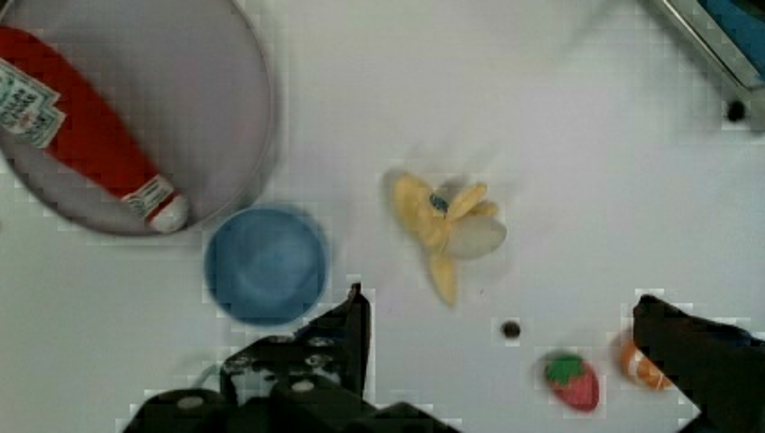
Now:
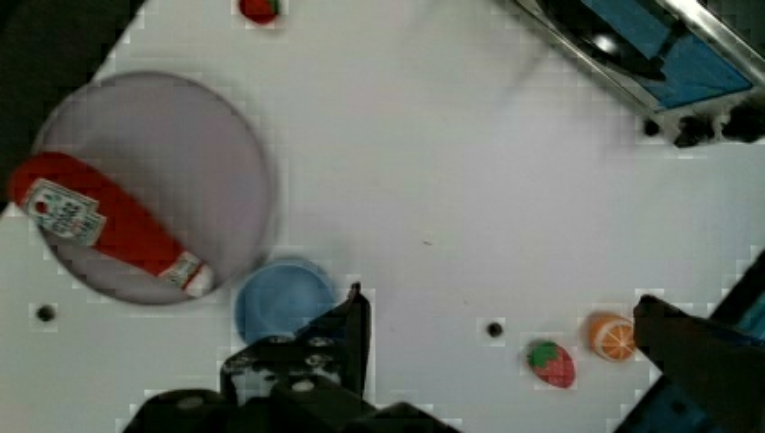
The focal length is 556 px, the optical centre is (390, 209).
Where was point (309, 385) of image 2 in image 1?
on the gripper
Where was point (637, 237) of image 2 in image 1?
hidden
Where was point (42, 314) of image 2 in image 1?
out of view
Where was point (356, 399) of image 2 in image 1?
on the gripper
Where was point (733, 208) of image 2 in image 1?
out of view
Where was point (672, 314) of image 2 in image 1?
on the gripper
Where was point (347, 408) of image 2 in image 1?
on the gripper
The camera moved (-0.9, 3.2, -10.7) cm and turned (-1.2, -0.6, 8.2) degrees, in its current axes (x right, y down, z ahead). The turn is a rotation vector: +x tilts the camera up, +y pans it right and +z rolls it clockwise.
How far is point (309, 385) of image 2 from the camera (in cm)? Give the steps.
Same point in image 1: it moves with the camera, so can't triangulate
Depth by eye ≈ 10.0 cm
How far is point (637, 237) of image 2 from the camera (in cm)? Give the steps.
Same point in image 1: hidden, so can't triangulate
Depth by eye ≈ 61.3 cm
